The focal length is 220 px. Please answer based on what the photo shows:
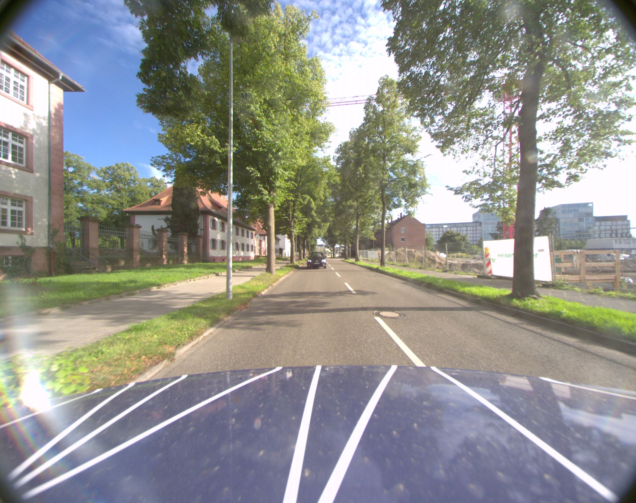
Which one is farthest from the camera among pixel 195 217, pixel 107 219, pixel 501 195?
pixel 107 219

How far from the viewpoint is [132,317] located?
5529 millimetres

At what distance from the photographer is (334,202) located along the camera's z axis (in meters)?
34.9

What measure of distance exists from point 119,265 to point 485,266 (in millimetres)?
24407

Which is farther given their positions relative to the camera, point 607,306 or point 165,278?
point 165,278

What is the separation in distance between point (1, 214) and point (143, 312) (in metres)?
12.2

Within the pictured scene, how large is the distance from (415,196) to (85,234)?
23963 millimetres

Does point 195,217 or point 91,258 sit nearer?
point 91,258

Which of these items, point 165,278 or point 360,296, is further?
point 165,278

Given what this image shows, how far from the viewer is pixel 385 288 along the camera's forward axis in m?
10.3

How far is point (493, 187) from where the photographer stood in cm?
818

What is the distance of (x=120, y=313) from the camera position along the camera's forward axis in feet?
19.3

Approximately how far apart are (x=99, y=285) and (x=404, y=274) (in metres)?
15.4

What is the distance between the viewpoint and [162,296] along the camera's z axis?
8.09 metres

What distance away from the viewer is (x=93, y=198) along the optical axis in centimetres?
3123

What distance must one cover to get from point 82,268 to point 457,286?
20.9m

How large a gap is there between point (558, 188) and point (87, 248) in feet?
78.2

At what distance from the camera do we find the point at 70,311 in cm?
571

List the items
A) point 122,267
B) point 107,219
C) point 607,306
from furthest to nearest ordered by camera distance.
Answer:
point 107,219, point 122,267, point 607,306

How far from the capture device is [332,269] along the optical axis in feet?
68.0

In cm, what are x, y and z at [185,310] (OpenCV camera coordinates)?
(-376, 158, 627)

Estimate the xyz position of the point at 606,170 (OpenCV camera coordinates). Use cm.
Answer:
(803, -232, 623)

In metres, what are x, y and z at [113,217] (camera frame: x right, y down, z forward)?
(-35.77, -6.31, 38.83)
